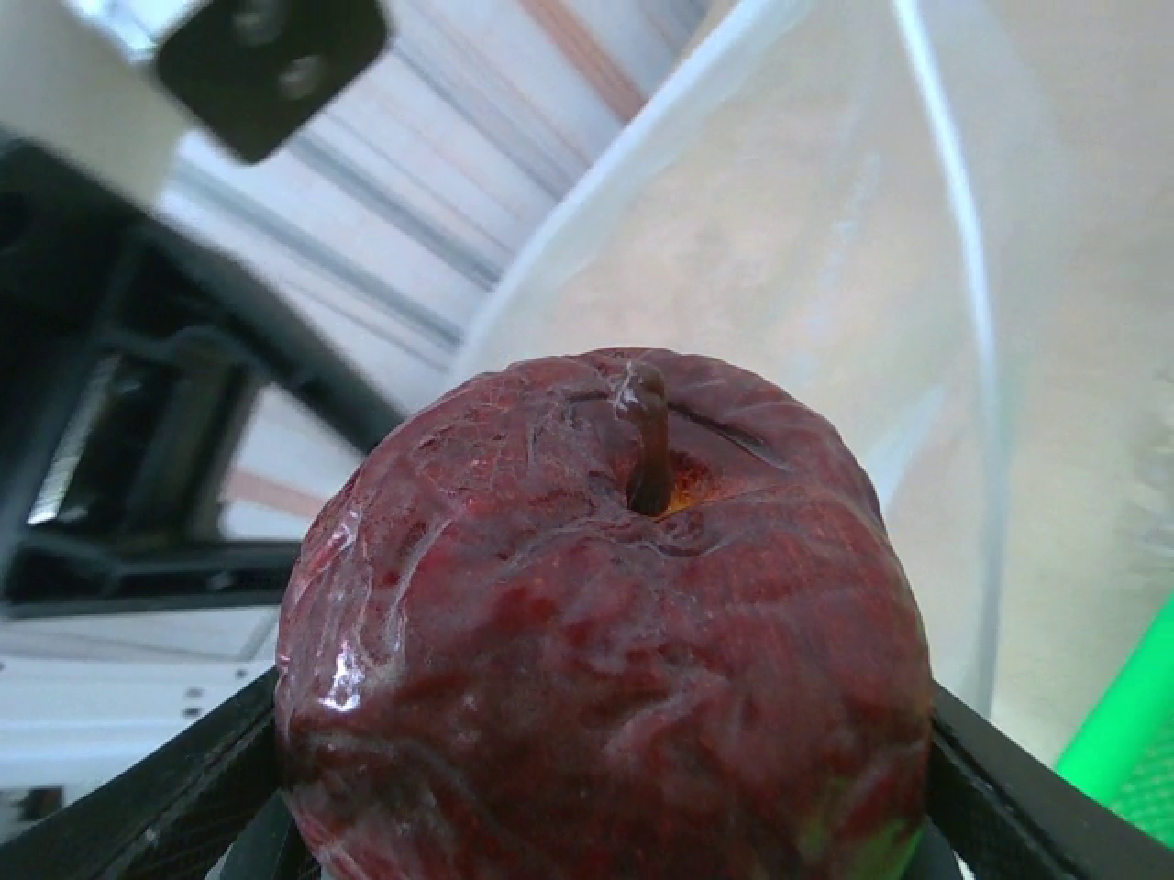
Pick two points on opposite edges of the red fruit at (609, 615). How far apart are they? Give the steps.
Actual size ≈ 6.9 cm
Edge pixels: (283, 615), (918, 615)
Size in the image = 918 - 283 = 635 px
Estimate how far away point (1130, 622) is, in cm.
31.7
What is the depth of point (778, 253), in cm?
51.2
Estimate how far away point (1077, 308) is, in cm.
37.6
